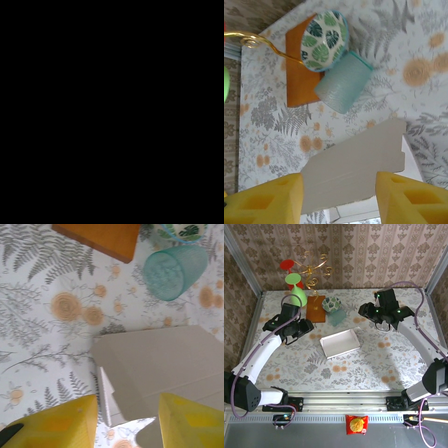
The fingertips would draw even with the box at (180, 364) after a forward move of 126 mm.
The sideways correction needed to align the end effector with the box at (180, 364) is 68 mm to the right.
